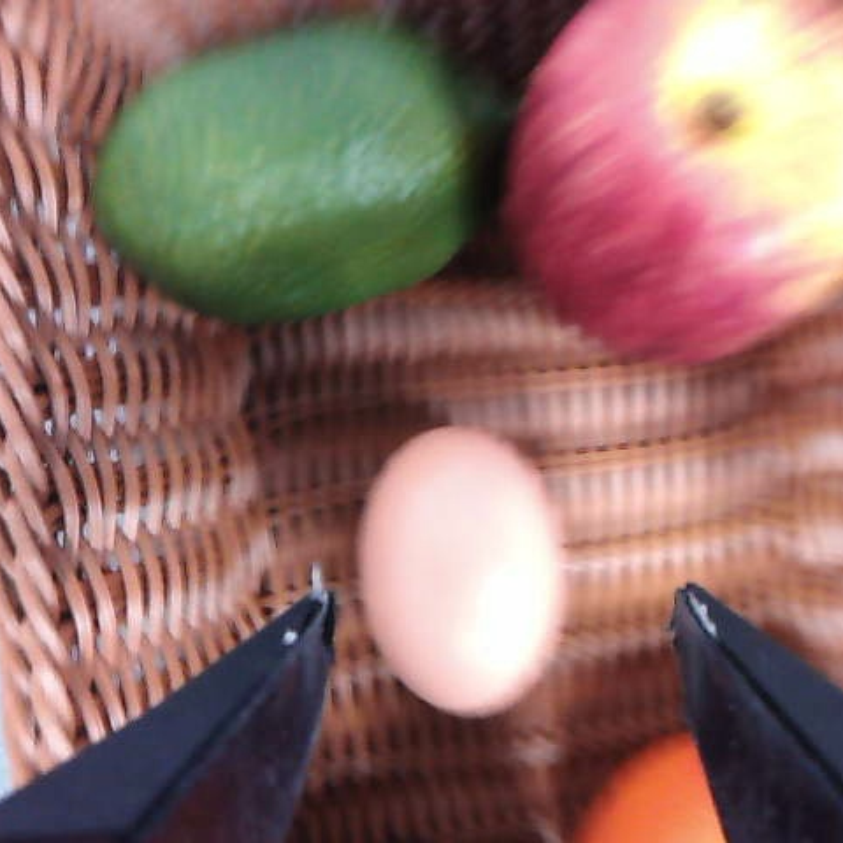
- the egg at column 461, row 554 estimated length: 61 millimetres.
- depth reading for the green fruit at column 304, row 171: 147 millimetres.
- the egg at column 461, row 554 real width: 43 millimetres.
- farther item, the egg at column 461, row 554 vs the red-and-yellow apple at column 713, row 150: The egg.
